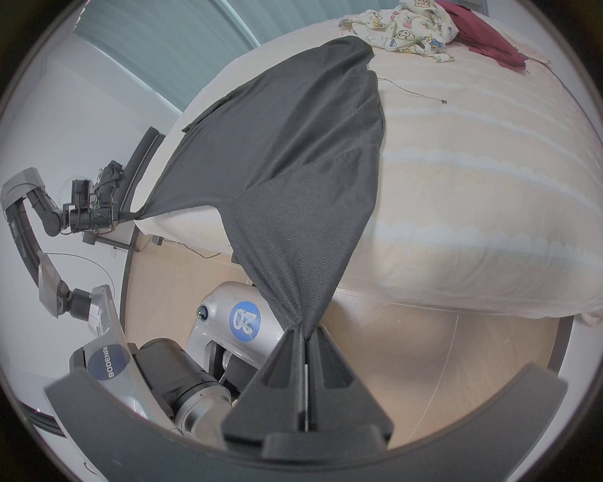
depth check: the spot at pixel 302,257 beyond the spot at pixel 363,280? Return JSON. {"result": false}
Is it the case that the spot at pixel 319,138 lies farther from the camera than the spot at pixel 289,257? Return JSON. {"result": true}
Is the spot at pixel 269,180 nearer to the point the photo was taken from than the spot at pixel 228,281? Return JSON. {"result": true}
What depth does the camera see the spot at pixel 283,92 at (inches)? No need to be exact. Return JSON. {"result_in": 9}
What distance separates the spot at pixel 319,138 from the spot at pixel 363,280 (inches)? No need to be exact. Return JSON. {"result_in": 6}
